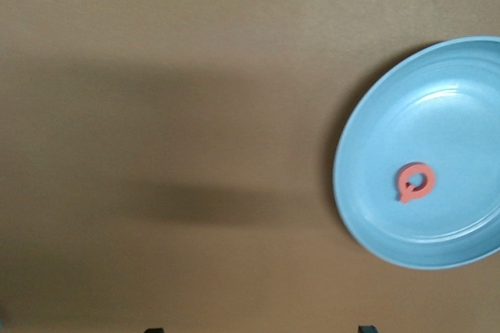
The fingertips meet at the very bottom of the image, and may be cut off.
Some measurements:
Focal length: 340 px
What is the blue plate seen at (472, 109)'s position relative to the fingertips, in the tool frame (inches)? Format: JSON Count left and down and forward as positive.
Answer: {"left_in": -6.6, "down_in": -5.0, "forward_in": 5.1}
